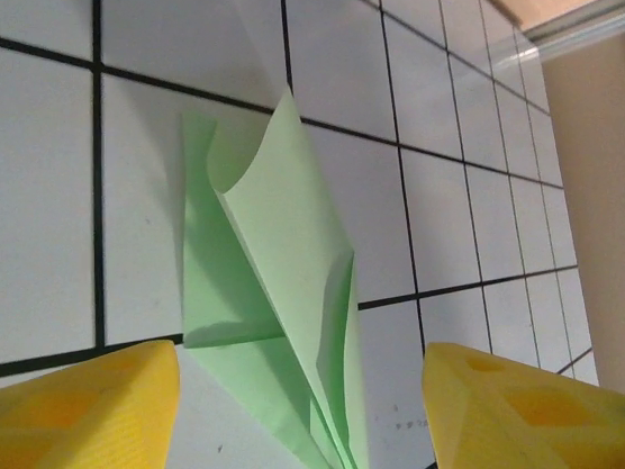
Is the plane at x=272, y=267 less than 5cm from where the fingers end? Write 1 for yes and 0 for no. 0
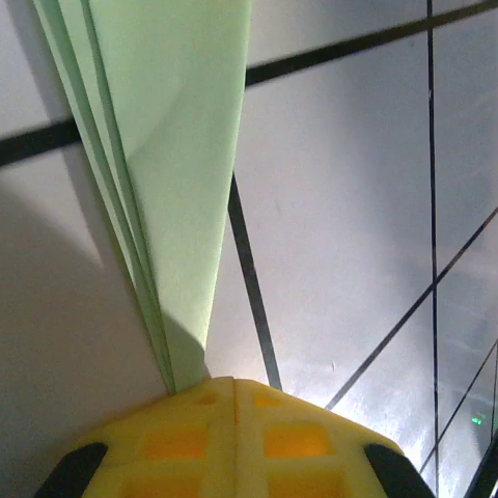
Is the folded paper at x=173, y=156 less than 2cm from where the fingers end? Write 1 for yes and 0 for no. 0
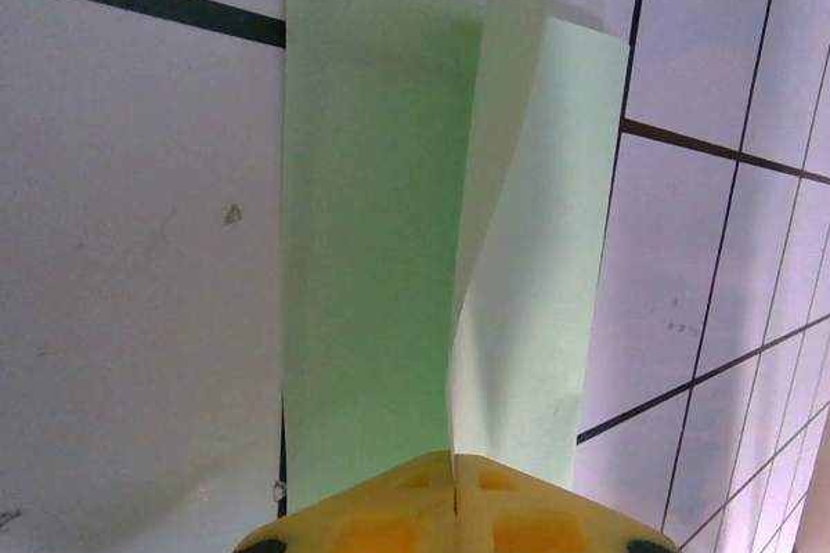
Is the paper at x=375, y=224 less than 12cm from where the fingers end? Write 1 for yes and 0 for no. 1
